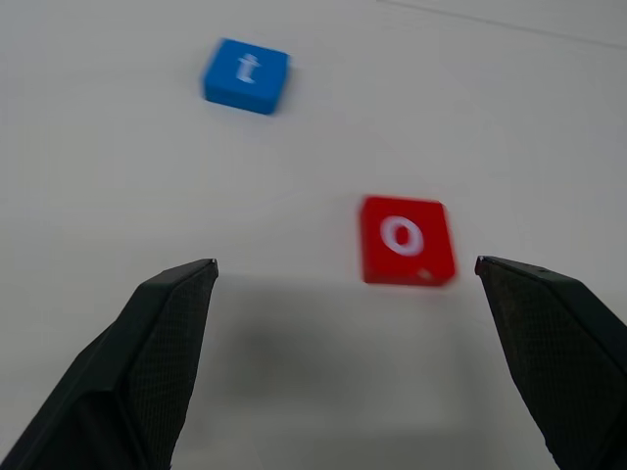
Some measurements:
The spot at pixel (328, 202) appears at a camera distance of 0.15 m.
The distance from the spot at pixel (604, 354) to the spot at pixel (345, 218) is 0.10 m.
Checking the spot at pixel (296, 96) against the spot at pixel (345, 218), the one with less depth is the spot at pixel (345, 218).
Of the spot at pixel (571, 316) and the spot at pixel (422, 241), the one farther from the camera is the spot at pixel (422, 241).
